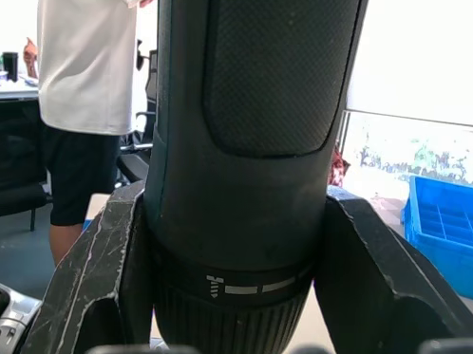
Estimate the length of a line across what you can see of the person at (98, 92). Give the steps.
Actual size ≈ 24.6 cm
Opposite edges: (39, 81), (131, 99)
Size in pixels = sqrt((131 - 39)^2 + (99 - 81)^2) = 94 px
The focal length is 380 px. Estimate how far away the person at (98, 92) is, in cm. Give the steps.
Distance from the camera = focal length * actual size / size in pixels = 380 * 24.6 / 94 = 99.4 cm
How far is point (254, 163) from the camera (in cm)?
6.4
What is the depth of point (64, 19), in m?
0.92
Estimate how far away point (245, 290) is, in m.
0.07
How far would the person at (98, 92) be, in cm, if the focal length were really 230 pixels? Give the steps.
Distance from the camera = focal length * actual size / size in pixels = 230 * 24.6 / 94 = 60.2 cm
